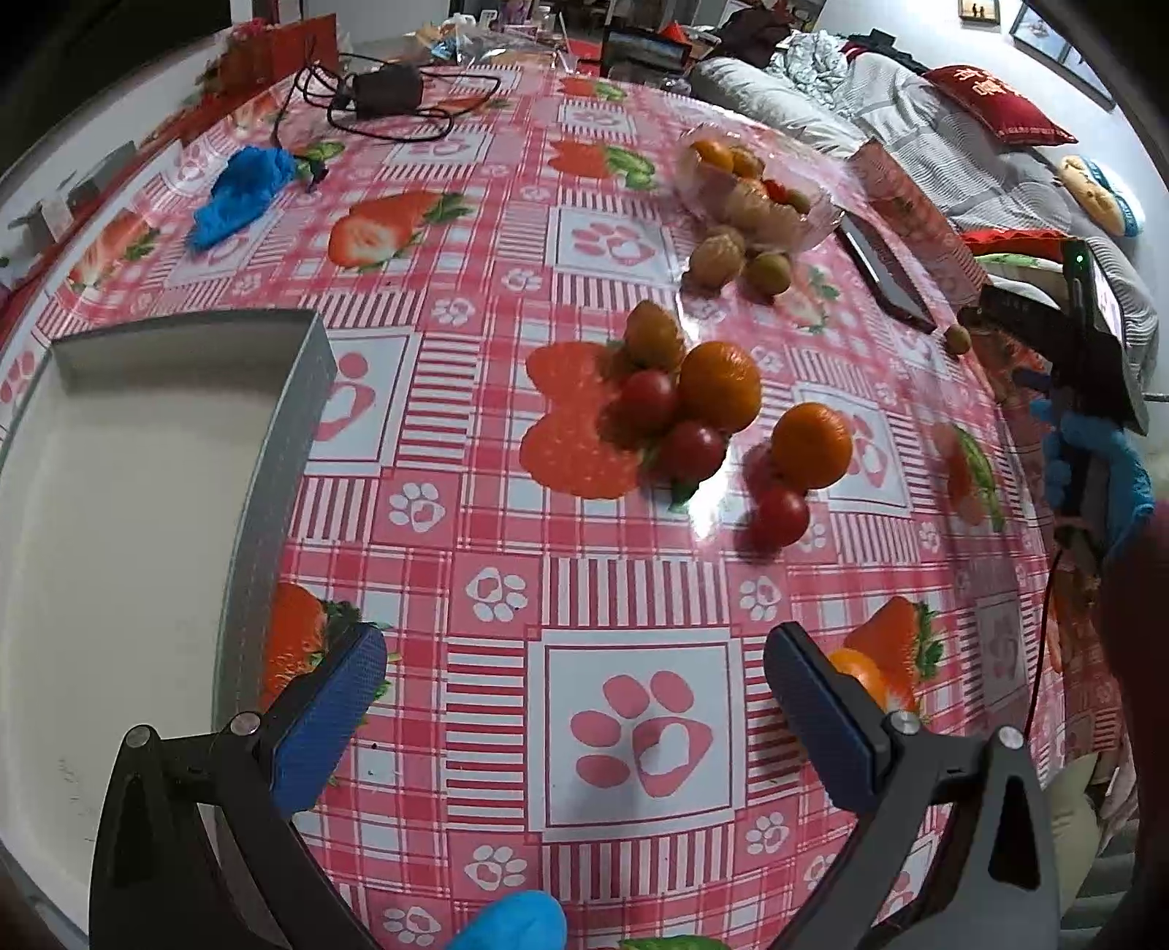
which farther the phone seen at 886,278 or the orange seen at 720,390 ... phone
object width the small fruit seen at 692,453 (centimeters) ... 2
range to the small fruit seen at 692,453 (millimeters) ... 157
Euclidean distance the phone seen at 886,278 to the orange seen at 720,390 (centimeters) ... 28
